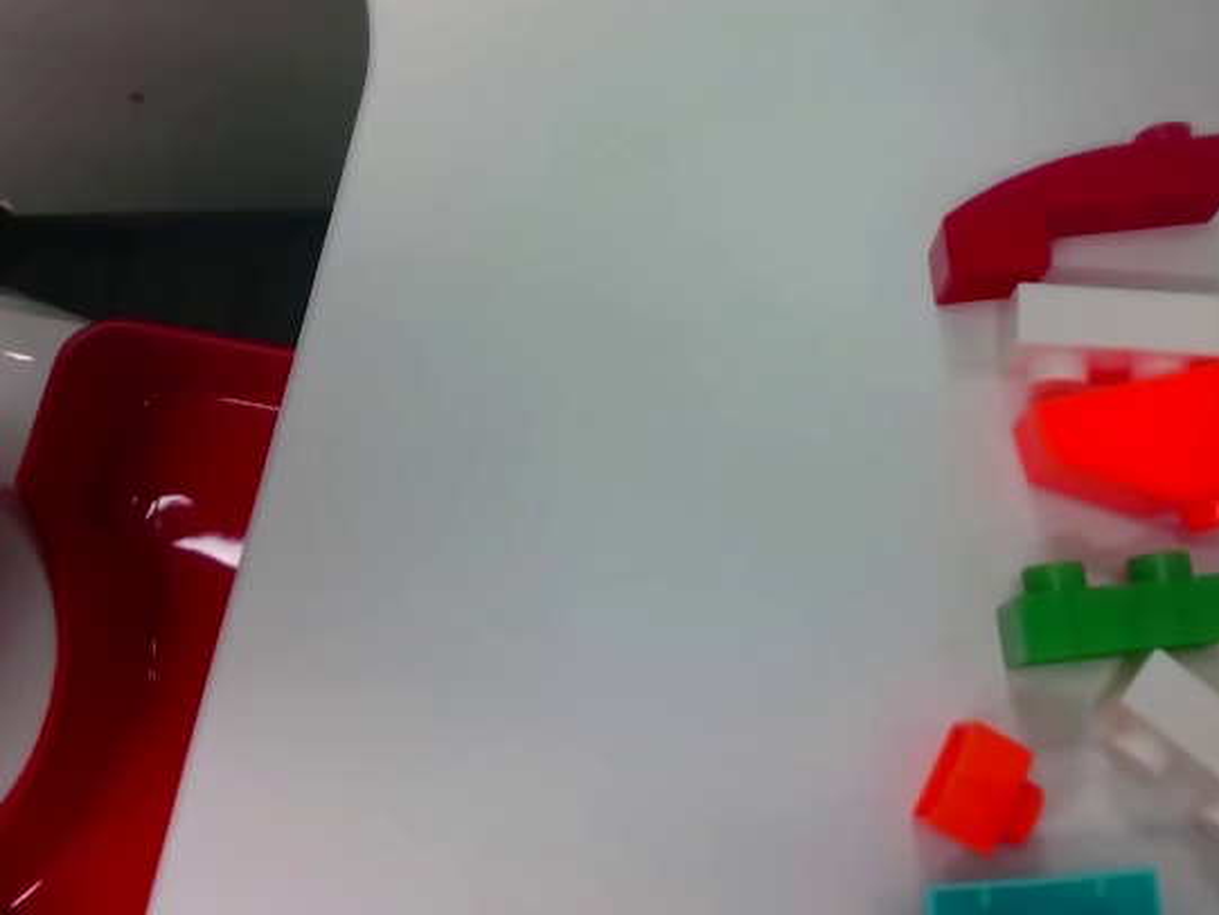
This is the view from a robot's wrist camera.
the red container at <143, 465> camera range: 71.1 centimetres.
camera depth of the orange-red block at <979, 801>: 18.8 centimetres.
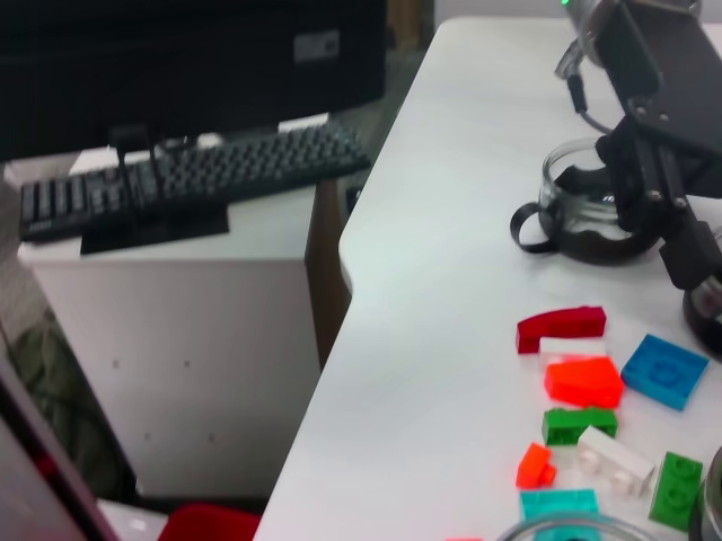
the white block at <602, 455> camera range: 30.1 centimetres.
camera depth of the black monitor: 73.1 centimetres.
